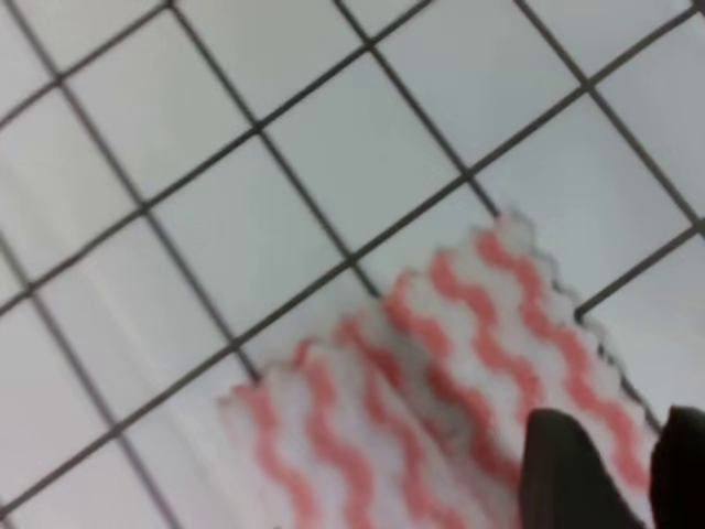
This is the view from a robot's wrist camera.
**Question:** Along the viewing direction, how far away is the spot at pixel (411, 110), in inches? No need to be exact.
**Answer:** About 8 in.

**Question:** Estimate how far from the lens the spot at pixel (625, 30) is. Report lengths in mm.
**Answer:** About 193 mm.

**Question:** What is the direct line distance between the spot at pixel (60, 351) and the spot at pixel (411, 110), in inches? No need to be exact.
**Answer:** About 5 in.

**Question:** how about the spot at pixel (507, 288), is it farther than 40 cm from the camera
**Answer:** No.

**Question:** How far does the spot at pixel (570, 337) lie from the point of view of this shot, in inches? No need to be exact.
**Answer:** About 7 in.

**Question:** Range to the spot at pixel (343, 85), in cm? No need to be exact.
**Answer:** About 20 cm.

